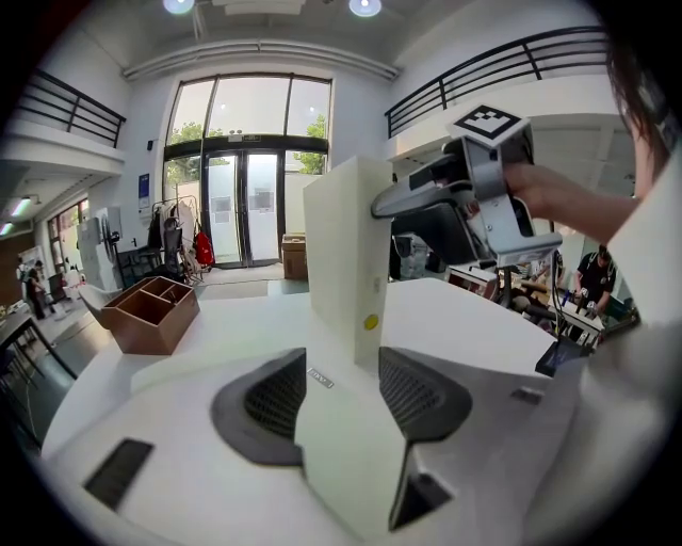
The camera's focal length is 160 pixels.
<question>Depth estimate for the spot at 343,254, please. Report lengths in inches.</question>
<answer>~9.2 in.</answer>
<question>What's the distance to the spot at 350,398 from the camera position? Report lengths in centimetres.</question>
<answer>~19.6 cm.</answer>
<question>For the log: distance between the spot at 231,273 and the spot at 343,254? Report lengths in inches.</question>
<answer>~127.3 in.</answer>
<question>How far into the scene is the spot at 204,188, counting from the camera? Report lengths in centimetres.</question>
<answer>~231.7 cm.</answer>
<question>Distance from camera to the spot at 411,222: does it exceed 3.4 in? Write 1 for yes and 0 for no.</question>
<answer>1</answer>
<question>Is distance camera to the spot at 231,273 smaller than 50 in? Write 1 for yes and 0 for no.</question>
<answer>0</answer>
